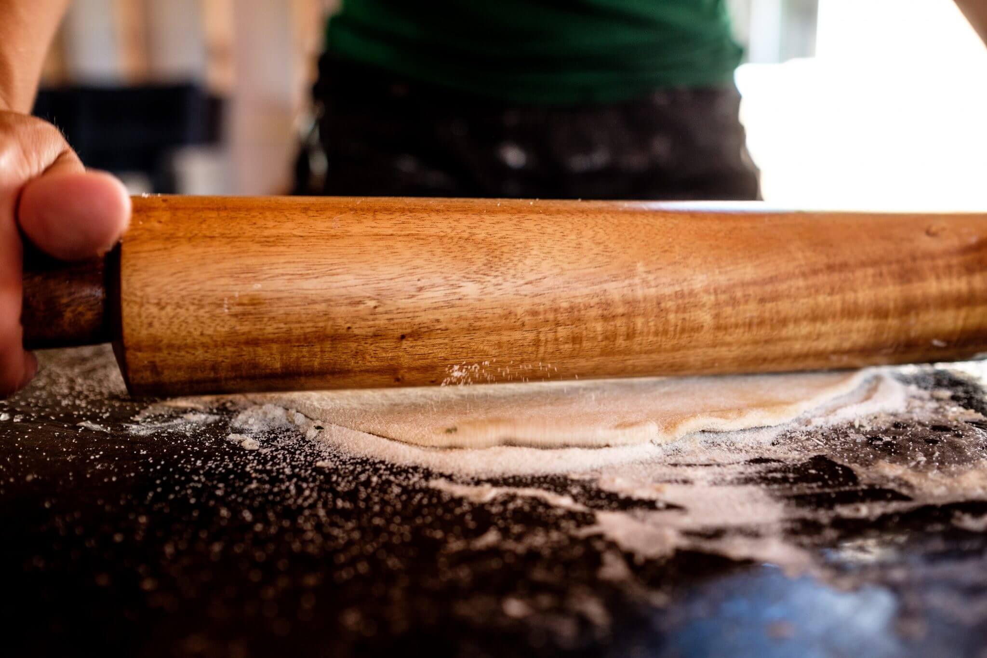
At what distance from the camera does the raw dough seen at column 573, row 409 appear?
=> 25.4 cm
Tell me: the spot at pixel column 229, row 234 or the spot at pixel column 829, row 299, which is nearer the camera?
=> the spot at pixel column 229, row 234
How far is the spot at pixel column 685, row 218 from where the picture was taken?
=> 25.9 cm
